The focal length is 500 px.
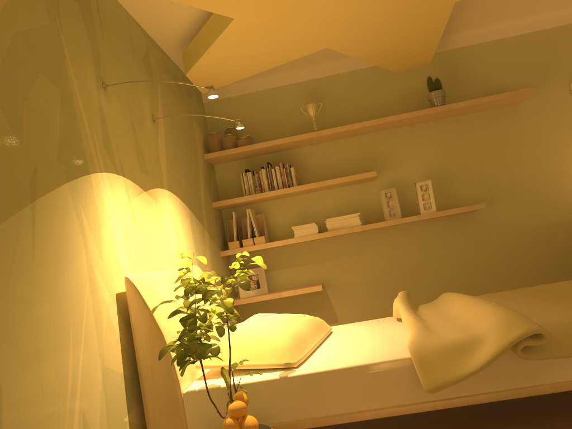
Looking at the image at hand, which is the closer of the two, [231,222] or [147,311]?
[147,311]

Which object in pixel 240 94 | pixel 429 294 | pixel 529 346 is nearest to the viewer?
pixel 529 346

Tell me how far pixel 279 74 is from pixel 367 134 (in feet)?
3.05

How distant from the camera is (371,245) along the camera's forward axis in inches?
162

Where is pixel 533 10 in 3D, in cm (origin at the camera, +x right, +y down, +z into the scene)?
(195, -161, 391)

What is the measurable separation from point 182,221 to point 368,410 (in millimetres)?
1715

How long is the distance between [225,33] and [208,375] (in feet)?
6.06

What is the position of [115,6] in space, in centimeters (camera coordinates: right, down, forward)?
(-92, -112, 268)

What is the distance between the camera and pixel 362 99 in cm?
421

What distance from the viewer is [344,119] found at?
4214 millimetres

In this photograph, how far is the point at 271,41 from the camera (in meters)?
3.02

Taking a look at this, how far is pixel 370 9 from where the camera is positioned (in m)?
2.84

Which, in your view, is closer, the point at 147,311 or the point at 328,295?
the point at 147,311

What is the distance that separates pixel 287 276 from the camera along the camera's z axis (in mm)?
4191

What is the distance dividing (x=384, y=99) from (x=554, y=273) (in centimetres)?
196

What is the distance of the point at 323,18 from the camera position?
2.84 meters

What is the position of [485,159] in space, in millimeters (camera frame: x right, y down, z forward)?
(1639, -452, 4065)

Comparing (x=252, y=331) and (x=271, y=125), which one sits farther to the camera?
(x=271, y=125)

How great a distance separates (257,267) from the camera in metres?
4.22

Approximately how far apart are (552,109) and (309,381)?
3.29 m

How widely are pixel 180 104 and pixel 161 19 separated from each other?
28.2 inches

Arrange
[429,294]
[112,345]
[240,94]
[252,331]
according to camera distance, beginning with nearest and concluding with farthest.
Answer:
[112,345] → [252,331] → [429,294] → [240,94]

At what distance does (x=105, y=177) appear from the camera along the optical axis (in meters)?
2.18
